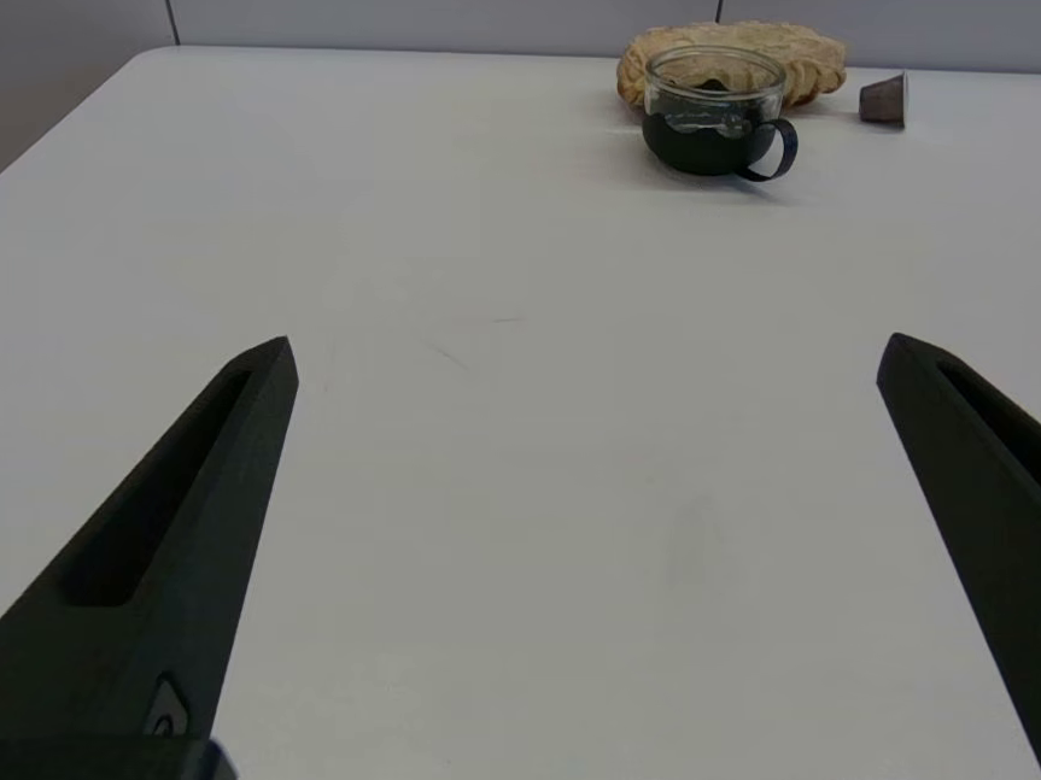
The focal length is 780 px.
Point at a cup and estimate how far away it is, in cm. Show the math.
Position in the image: (713, 124)
Edges: (646, 109), (778, 115)
Apparent size = sqrt((778 - 646)^2 + (115 - 109)^2) = 132 px
Physical size ≈ 7.0 cm
Depth = focal length * physical size / apparent size = 780 * 7.0 / 132 = 41.4 cm
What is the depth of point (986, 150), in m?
0.482
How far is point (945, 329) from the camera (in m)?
0.336
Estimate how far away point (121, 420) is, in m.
0.280
